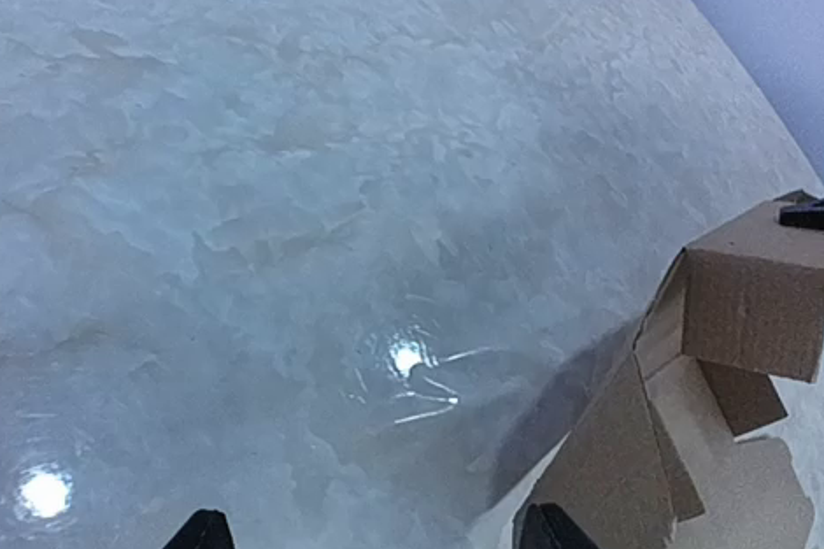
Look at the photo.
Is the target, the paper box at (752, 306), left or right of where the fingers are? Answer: Right
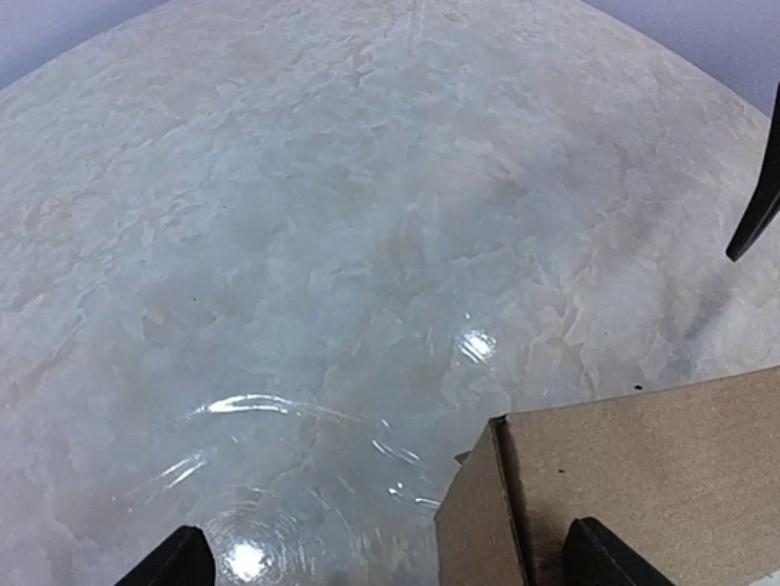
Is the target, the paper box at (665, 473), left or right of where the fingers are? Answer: Right
